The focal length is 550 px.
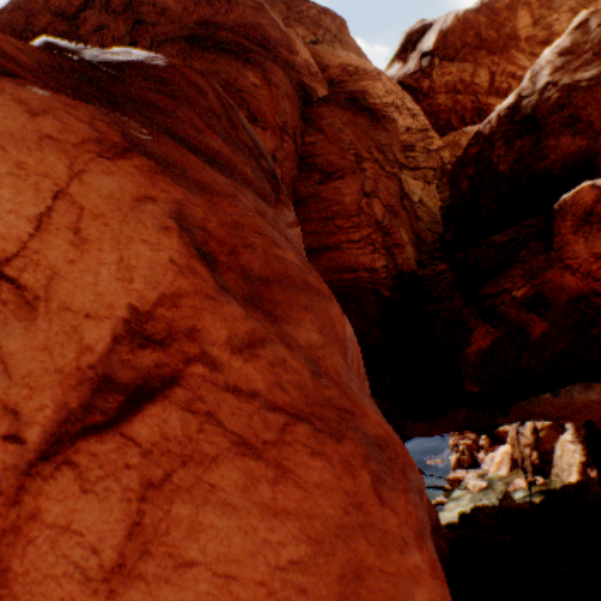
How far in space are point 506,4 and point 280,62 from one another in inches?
631

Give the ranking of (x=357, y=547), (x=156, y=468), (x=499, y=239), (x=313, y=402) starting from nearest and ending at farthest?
(x=156, y=468)
(x=357, y=547)
(x=313, y=402)
(x=499, y=239)

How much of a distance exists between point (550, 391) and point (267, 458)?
18.1 meters

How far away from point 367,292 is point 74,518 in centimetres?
1801

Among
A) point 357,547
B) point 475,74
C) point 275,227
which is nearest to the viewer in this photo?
point 357,547

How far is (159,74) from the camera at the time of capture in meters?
12.2

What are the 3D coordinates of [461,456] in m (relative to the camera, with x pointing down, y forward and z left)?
(16.17, 62.53, -16.62)

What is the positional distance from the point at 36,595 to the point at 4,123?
21.1ft

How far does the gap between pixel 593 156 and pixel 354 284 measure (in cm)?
939

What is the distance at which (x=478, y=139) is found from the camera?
921 inches

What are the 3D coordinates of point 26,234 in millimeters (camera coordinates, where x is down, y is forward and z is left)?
(-930, 7228, 3867)

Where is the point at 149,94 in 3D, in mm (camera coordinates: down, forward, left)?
(-4655, 11600, 3426)

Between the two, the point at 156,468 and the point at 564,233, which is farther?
the point at 564,233

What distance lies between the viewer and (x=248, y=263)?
9.34 m

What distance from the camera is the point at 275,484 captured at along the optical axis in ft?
24.1

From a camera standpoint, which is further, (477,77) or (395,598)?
(477,77)

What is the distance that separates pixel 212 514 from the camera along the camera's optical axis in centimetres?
659

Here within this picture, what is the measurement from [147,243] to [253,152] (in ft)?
22.6

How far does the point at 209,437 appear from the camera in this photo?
712 cm

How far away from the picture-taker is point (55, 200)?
760 centimetres

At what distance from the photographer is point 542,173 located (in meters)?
21.3

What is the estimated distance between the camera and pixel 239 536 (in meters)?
6.65

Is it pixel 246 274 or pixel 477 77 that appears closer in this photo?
pixel 246 274
